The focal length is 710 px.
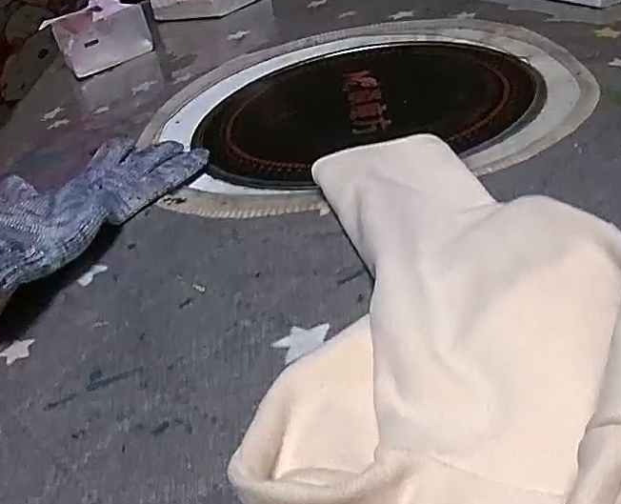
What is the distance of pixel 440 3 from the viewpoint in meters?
0.637

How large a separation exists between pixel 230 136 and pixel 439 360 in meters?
0.300

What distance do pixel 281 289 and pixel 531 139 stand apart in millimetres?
171

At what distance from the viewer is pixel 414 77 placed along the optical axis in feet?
1.614

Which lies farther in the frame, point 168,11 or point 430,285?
point 168,11

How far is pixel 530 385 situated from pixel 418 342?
0.132 feet

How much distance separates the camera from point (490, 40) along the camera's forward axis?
0.529m

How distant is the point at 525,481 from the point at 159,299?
202 millimetres

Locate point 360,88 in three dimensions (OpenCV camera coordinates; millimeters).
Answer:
(32, -117, 495)

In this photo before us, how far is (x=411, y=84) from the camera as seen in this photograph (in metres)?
0.482

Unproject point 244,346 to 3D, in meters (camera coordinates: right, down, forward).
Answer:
(-0.026, 0.037, 0.279)

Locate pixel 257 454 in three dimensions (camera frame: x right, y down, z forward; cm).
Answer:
(-1.7, 6.1, 21.1)

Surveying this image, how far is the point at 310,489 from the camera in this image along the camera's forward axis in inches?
7.11

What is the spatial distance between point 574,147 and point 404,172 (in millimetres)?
99

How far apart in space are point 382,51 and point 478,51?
0.254ft

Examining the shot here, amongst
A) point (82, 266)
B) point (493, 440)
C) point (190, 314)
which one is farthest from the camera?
point (82, 266)

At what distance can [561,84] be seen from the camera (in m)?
0.437

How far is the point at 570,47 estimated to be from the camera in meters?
0.493

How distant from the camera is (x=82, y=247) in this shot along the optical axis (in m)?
0.355

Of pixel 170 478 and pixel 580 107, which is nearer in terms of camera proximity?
pixel 170 478

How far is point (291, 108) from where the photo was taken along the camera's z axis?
19.30 inches

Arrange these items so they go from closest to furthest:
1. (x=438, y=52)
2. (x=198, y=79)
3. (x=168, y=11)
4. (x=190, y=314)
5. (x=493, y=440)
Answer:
(x=493, y=440) < (x=190, y=314) < (x=438, y=52) < (x=198, y=79) < (x=168, y=11)
